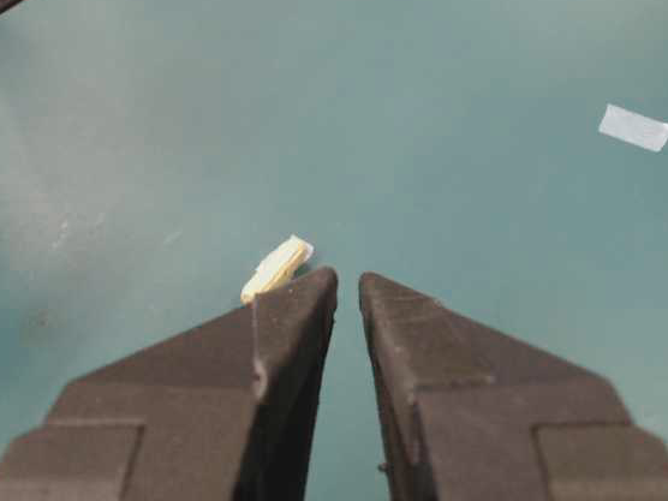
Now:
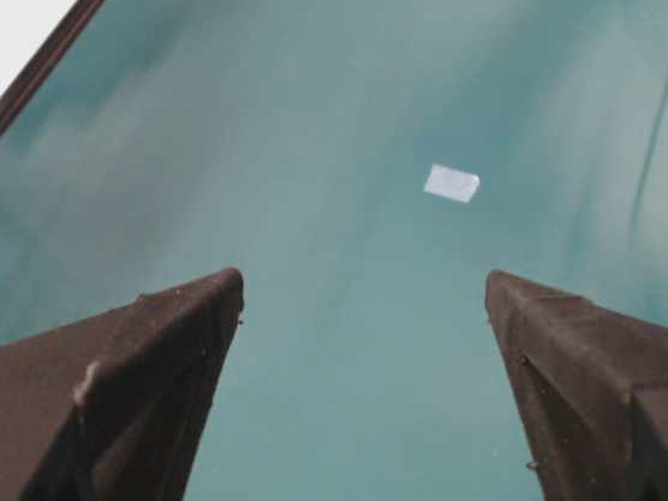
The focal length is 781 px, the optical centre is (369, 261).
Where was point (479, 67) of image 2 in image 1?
[650, 18]
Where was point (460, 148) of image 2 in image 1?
[637, 96]
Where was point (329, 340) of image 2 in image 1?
[472, 306]
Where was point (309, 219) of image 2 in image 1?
[438, 150]
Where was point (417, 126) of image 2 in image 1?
[578, 67]
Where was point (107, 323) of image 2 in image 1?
on the gripper
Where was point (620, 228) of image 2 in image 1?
out of view
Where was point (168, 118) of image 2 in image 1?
[250, 19]
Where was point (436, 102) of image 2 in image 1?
[600, 45]
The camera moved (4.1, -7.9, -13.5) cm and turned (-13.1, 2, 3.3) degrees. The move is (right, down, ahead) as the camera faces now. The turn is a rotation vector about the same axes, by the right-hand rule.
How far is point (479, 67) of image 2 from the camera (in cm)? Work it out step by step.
In image 1: (650, 18)
Lens distortion: small
With the camera's turn undone = (650, 18) rotated by (13.1, -2, -3.3) degrees = (627, -210)
Shift in y = -210 - 67 = -277 px
Pixels from centre = -210 - 261 = -471 px
Depth = (focal length · move down - pixels from centre · move ahead) / shift = (781 · (-7.9) - (-471) · (-13.5)) / (-277) = (-6169.9 - 6358.5) / (-277) = -12528.4 / (-277) = 45.2 cm
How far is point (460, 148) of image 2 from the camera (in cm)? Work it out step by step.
In image 1: (637, 96)
Lens distortion: small
With the camera's turn undone = (637, 96) rotated by (13.1, -2, -3.3) degrees = (611, -116)
Shift in y = -116 - 148 = -264 px
Pixels from centre = -116 - 261 = -377 px
Depth = (focal length · move down - pixels from centre · move ahead) / shift = (781 · (-7.9) - (-377) · (-13.5)) / (-264) = (-6169.9 - 5089.5) / (-264) = -11259.4 / (-264) = 42.6 cm
